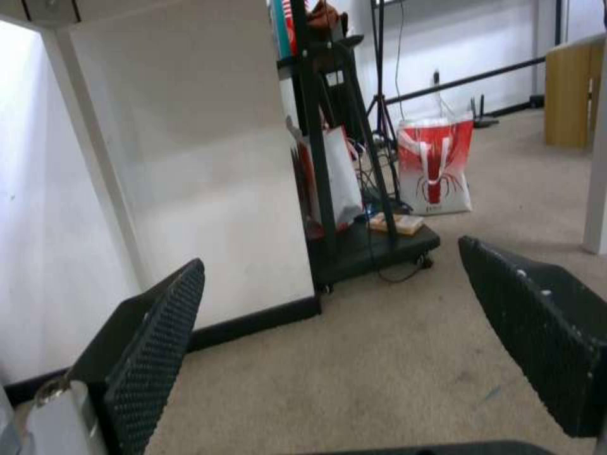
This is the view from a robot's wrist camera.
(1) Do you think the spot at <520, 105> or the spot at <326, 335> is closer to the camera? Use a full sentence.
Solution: For the spot at <520, 105> versus the spot at <326, 335>, closer to the camera is the spot at <326, 335>.
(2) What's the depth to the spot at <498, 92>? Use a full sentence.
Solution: Along the camera's viewing axis, the spot at <498, 92> is 2.93 metres out.
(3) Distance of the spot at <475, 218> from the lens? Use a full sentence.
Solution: The photo places the spot at <475, 218> at a depth of 1.22 metres.
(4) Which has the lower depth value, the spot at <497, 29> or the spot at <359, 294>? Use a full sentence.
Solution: Checking the spot at <497, 29> against the spot at <359, 294>, the one with less depth is the spot at <359, 294>.
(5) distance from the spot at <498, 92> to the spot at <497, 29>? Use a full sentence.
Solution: As the crow flies, the spot at <498, 92> to the spot at <497, 29> is 0.42 metres.
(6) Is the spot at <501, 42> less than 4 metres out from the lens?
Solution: Yes
